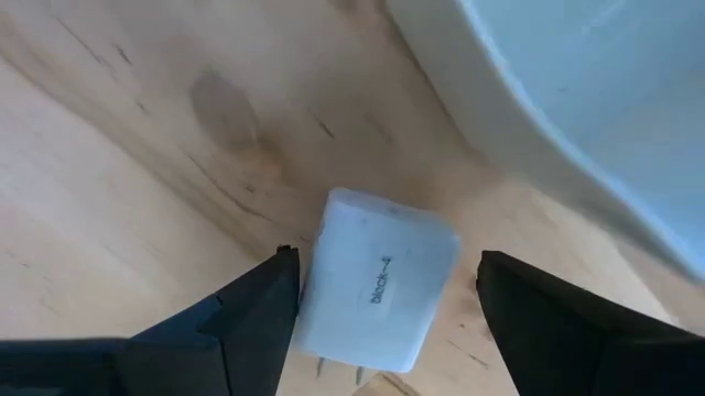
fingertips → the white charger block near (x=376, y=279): 0.012 meters
